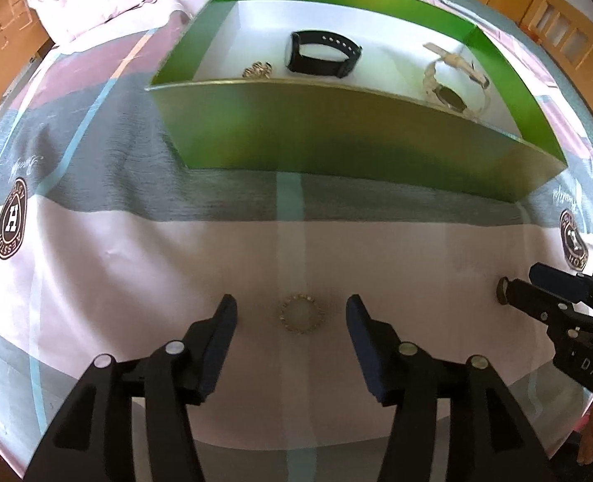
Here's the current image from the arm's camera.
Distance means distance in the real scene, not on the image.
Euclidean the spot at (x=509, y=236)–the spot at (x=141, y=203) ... 27.7 centimeters
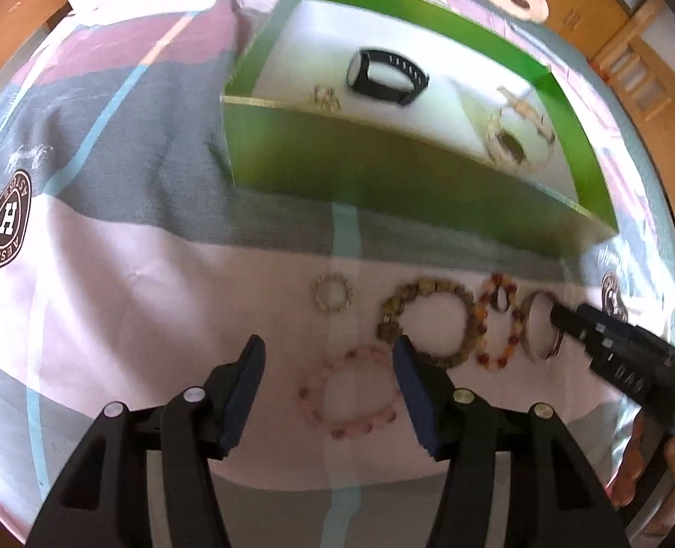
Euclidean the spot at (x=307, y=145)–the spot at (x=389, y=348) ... 11.3 centimeters
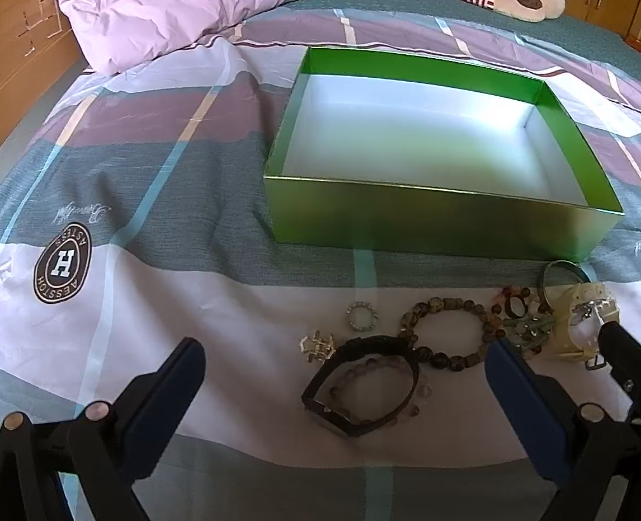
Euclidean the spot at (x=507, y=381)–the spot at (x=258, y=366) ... 16.1 centimeters
